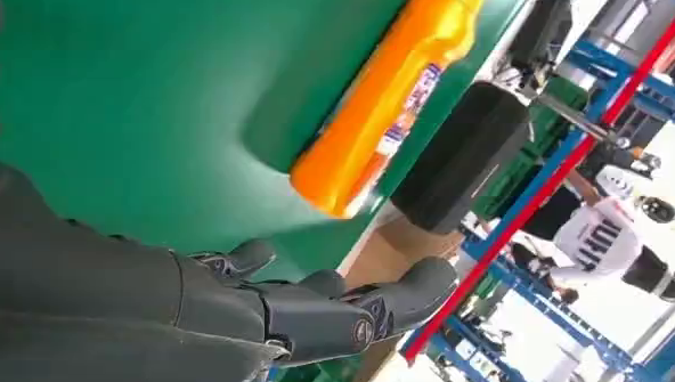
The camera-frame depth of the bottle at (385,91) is 45.5 cm.
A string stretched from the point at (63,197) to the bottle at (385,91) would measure 27.9 cm.
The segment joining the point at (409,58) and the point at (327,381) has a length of 281.7 cm.
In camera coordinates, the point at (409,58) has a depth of 44.6 cm.
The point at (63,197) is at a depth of 32.2 cm.
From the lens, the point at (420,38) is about 44.2 cm away.
